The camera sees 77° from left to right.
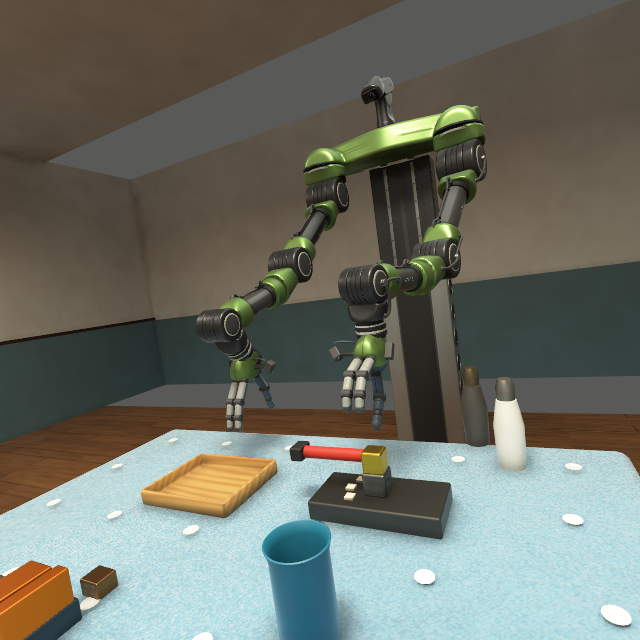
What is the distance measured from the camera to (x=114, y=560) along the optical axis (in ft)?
2.091

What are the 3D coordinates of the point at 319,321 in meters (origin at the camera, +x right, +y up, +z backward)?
(-0.006, -0.018, -4.814)

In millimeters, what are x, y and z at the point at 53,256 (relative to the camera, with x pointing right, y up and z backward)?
(-3207, 764, -4803)

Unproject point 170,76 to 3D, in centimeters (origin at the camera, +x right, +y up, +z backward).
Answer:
(-126.3, 205.8, -337.2)

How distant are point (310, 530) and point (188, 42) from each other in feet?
11.617

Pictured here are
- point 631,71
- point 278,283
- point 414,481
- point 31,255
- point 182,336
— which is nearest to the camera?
point 414,481

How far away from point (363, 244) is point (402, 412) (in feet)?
10.459

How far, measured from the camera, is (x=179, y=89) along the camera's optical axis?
141.46 inches

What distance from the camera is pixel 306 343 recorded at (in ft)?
16.185

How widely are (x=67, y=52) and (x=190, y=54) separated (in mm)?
860

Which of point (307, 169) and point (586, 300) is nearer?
point (307, 169)

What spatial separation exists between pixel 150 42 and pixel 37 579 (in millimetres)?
3482

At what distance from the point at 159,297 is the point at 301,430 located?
3.685 metres

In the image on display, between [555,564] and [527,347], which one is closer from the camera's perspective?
[555,564]

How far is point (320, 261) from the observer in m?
4.726

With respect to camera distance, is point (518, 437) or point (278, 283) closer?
point (518, 437)

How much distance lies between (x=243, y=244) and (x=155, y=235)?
5.154ft

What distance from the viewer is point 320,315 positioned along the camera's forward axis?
15.741 ft

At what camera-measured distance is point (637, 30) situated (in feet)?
10.601

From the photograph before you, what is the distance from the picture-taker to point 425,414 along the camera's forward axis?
4.859ft

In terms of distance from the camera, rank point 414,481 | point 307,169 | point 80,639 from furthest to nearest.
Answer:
1. point 307,169
2. point 414,481
3. point 80,639

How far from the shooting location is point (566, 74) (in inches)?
136.63

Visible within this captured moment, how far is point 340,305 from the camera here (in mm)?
4667
